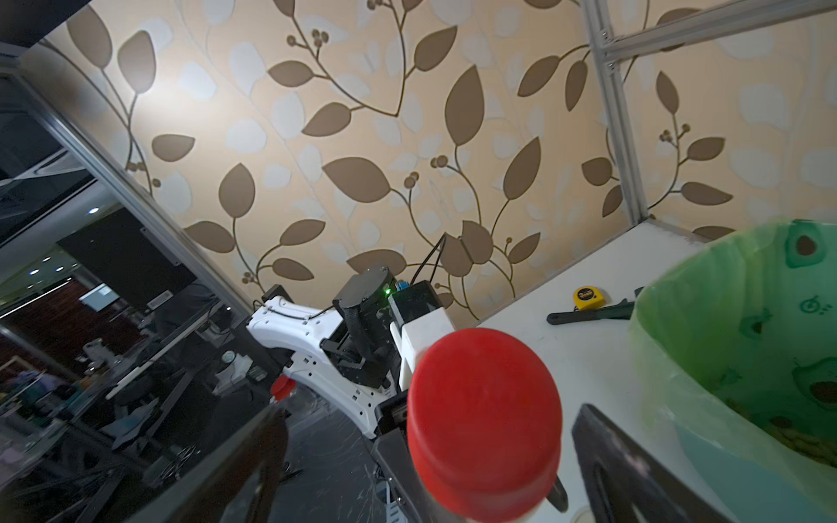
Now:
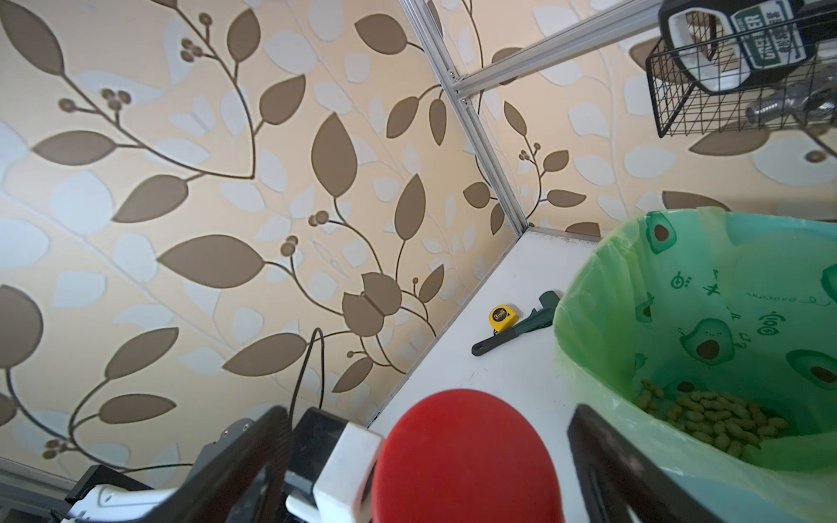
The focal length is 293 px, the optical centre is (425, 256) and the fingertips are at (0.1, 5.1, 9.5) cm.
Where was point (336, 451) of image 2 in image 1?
[425, 317]
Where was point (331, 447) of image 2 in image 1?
[424, 313]
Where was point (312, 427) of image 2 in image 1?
[421, 292]
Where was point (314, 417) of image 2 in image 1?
[425, 287]
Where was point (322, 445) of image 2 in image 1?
[420, 307]
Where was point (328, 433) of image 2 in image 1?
[427, 302]
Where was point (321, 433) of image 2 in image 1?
[423, 299]
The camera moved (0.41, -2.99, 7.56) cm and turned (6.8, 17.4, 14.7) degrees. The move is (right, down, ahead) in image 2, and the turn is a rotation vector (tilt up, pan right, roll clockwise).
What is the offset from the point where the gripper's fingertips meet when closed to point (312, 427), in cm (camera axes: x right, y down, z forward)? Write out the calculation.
In image 1: (421, 292)
Lens distortion: small, but non-square pixels can throw off triangulation
Estimated depth ≈ 15.5 cm
Right of the camera ≈ -6.0 cm
Down from the camera ≈ 8.5 cm
Offset = (right, down, depth) − fingertips = (-6.0, 8.5, 15.5) − (0.1, 5.1, 9.5) = (-6.1, 3.4, 6.0) cm
Would the fingertips close on that exact spot? no
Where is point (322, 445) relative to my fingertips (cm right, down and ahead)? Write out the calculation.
In image 1: (420, 307)
Lens distortion: small, but non-square pixels can throw off triangulation
Estimated depth ≈ 14.8 cm
Right of the camera ≈ -5.2 cm
Down from the camera ≈ 8.9 cm
Offset = (right, down, depth) − fingertips = (-5.2, 8.9, 14.8) − (0.1, 5.1, 9.5) = (-5.3, 3.8, 5.3) cm
Would the fingertips close on that exact spot? no
